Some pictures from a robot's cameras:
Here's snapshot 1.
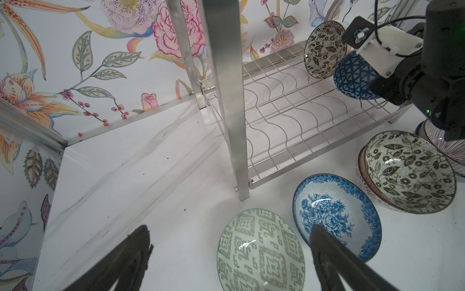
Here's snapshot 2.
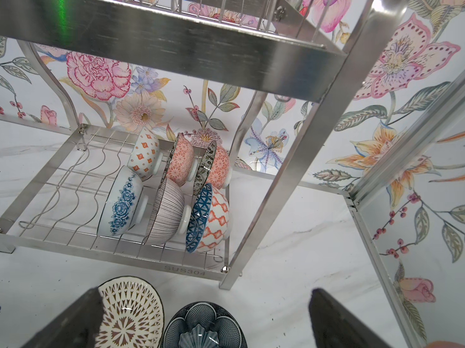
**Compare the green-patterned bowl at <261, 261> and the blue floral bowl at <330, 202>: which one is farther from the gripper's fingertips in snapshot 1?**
the blue floral bowl

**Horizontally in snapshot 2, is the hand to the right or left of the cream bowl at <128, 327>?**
right

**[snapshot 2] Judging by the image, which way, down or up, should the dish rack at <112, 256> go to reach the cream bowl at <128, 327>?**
down

